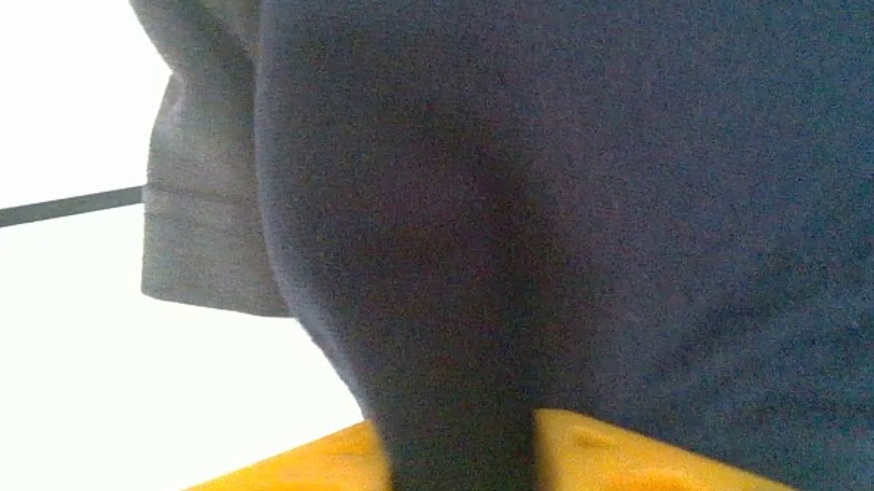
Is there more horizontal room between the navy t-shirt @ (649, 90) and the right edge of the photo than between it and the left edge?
No

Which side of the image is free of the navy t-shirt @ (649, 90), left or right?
Left

